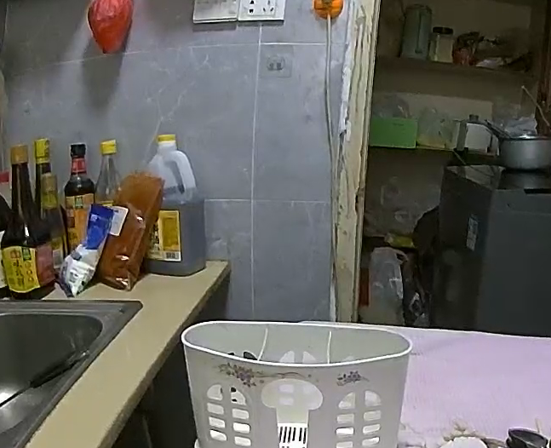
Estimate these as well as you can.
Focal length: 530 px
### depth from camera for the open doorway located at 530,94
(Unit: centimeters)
205

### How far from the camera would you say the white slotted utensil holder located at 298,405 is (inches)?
15

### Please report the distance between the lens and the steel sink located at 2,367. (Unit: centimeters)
81

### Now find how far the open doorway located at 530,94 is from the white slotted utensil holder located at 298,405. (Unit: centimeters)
210

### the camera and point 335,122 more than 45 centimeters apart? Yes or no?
yes

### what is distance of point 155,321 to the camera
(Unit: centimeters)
76

